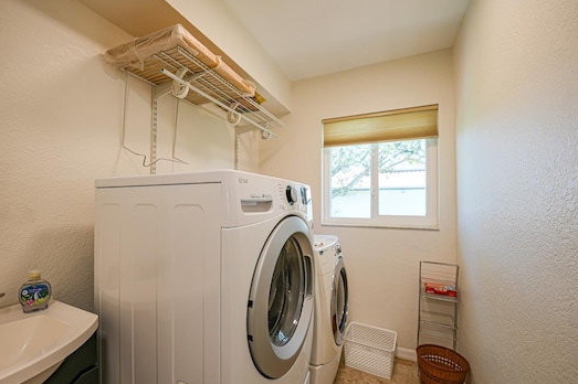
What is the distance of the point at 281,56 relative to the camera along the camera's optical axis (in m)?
2.11

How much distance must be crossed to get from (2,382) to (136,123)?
48.0 inches

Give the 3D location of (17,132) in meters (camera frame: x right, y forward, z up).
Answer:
(-1.06, 0.91, 0.23)

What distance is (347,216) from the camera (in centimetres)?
235

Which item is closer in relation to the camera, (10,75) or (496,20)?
(10,75)

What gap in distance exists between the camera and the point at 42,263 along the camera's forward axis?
3.17 ft

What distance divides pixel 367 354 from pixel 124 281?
185 cm

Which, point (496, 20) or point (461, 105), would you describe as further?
point (461, 105)

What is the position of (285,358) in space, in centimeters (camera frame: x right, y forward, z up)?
(-2, 91, -65)

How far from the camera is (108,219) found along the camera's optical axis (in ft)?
2.99

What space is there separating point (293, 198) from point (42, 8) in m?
1.32

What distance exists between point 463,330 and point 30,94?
2.70 m

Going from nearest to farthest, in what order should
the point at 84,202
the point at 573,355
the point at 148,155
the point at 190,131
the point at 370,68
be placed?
the point at 573,355, the point at 84,202, the point at 148,155, the point at 190,131, the point at 370,68

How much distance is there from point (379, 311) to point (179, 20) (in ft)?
8.14

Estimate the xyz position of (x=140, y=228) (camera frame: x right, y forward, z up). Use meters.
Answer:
(-0.52, 0.83, -0.13)

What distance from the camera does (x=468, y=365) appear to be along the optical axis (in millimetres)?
1535

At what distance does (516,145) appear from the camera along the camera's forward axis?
99 centimetres

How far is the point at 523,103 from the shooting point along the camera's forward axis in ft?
3.09

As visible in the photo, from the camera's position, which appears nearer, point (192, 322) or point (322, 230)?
point (192, 322)

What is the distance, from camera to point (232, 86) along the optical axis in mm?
1475

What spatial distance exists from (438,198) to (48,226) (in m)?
2.47

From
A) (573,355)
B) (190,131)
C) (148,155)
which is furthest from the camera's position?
(190,131)

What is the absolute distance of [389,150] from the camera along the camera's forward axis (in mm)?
2233
